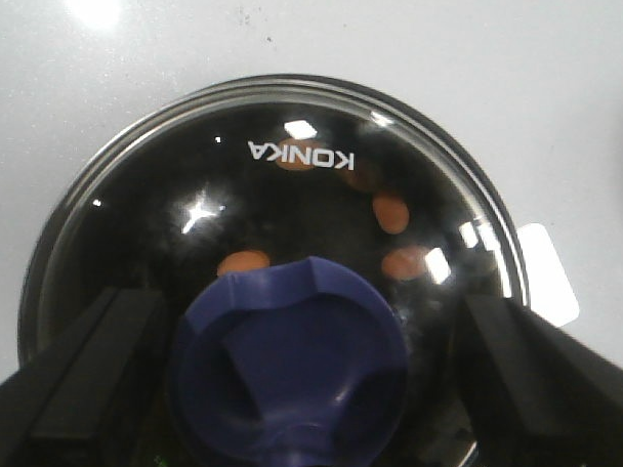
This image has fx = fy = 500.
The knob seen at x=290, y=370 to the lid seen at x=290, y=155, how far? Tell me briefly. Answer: Straight line: 88mm.
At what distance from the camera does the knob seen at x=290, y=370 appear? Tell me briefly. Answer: Close to 95mm.
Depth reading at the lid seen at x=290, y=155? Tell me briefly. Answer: Close to 166mm.
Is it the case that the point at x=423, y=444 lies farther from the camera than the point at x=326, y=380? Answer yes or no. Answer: Yes.
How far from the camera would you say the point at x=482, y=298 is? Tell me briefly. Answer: Approximately 103mm.
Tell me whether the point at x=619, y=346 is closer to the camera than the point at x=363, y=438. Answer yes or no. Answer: No.
